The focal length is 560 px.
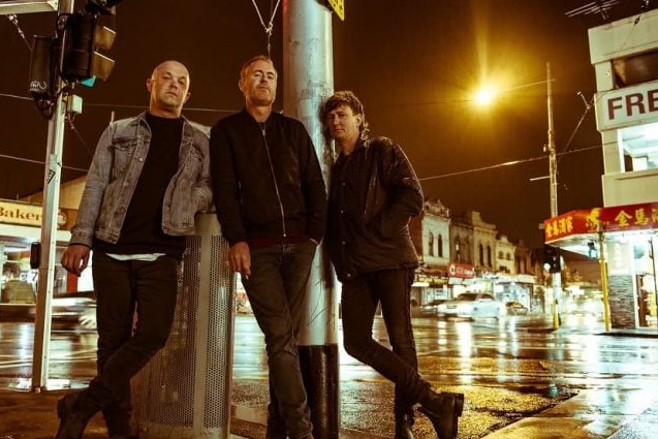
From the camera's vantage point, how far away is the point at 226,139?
3.01 m

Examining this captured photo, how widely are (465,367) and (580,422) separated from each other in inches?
160

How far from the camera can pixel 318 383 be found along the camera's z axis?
11.0 feet

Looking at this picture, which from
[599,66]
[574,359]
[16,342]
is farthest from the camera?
[599,66]

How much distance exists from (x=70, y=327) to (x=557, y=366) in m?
13.6

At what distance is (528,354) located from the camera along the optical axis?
32.9ft

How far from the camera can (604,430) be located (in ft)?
12.3

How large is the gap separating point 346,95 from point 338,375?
1770 millimetres

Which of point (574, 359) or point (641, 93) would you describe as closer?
point (574, 359)

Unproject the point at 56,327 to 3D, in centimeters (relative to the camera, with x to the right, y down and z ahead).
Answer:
(-811, 322, 1656)

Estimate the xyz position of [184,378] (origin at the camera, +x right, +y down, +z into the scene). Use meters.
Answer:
(-0.83, 0.91, 3.19)

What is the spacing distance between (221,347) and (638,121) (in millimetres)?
20064

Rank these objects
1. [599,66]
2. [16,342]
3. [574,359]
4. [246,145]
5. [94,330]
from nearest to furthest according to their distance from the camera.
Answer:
[246,145] < [574,359] < [16,342] < [94,330] < [599,66]

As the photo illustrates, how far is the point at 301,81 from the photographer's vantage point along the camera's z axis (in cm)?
368

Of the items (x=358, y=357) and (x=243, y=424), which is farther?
(x=243, y=424)

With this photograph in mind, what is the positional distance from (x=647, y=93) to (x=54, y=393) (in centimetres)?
2030

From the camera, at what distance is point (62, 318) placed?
52.9 ft

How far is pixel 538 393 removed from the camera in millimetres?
5541

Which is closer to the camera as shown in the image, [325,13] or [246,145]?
[246,145]

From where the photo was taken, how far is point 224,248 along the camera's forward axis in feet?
10.8

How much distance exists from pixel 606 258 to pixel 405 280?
19.8 m

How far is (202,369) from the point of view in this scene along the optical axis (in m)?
3.17

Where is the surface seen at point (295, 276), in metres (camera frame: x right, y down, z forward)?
(-0.18, 0.30, 2.97)
